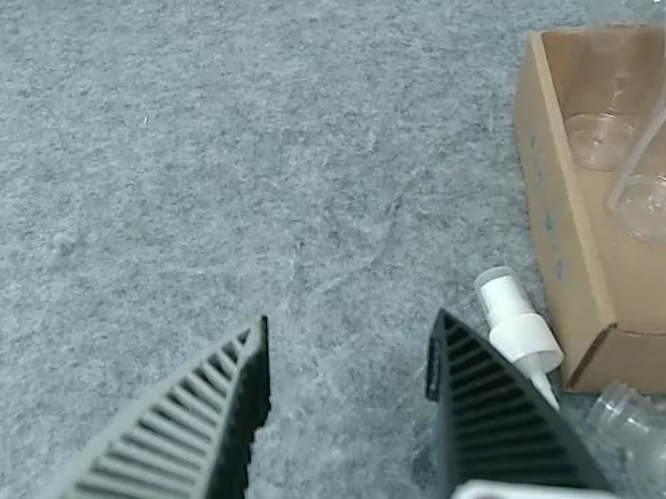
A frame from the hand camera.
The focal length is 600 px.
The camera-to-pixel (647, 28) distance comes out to 24.0 cm.
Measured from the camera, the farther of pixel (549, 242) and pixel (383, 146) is pixel (383, 146).
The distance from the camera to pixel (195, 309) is 26.1 cm.
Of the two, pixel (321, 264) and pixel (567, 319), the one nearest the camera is pixel (567, 319).
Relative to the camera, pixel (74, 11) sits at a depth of 40.7 cm.
